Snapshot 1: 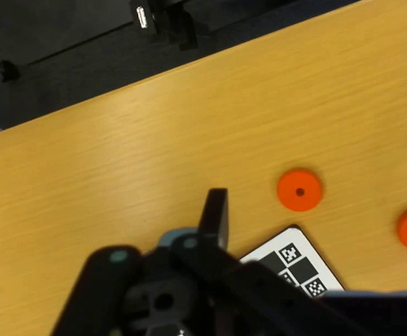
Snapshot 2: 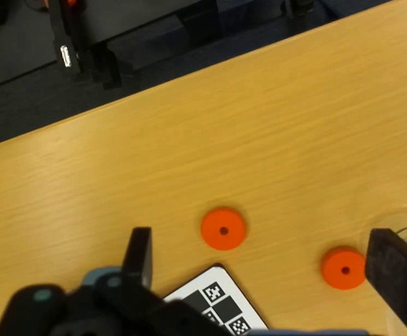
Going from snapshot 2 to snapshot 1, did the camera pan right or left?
left
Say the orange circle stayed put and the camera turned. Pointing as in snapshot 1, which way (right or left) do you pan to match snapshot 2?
right
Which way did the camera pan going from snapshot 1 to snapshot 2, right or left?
right
